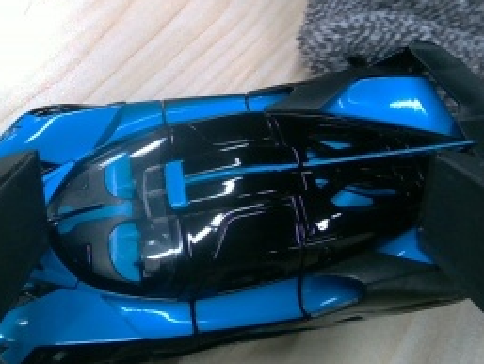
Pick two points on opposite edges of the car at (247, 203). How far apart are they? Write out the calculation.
Physical size ≈ 6.2 cm
Opposite edges: (229, 96), (270, 334)
Size in the image = √((270 - 229)² + (334 - 96)²) = 242 px
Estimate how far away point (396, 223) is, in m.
0.096
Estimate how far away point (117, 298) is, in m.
0.090
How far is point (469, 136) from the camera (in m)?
0.105
